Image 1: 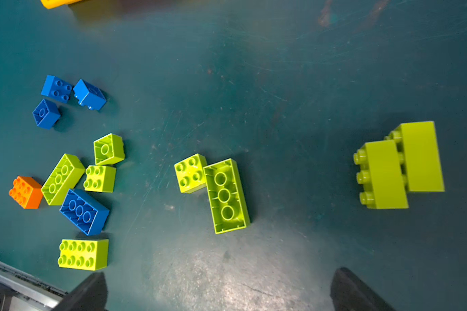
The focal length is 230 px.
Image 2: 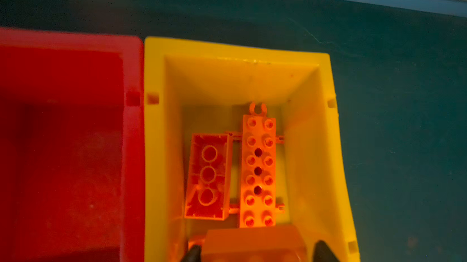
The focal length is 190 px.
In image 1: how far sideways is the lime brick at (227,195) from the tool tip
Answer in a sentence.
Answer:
It's 20 millimeters right.
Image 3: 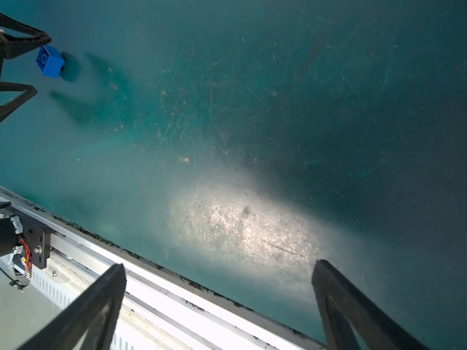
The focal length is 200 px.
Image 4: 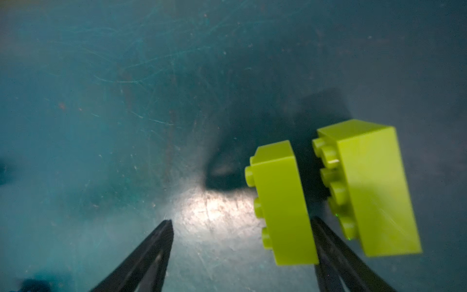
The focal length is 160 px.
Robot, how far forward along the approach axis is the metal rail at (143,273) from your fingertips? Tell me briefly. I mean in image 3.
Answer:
Around 99 millimeters to go.
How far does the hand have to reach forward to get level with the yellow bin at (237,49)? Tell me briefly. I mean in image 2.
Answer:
71 millimeters along the approach axis.
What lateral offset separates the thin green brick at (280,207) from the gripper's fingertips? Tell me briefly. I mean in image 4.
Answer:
Roughly 21 millimeters right for the thin green brick at (280,207).
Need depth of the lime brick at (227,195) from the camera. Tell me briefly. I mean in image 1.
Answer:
Roughly 232 millimeters.
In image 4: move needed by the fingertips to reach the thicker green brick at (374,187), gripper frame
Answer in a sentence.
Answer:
It needs 55 millimeters right, 42 millimeters up and 14 millimeters back.
